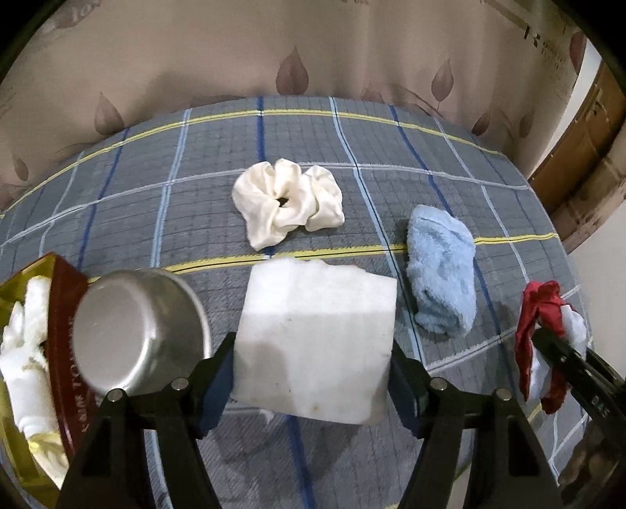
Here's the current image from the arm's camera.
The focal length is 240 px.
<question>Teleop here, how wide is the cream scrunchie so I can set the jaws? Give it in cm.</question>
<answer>8.7 centimeters</answer>
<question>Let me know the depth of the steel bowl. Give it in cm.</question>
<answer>11.5 centimeters</answer>
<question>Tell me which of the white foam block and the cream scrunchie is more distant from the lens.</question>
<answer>The cream scrunchie</answer>
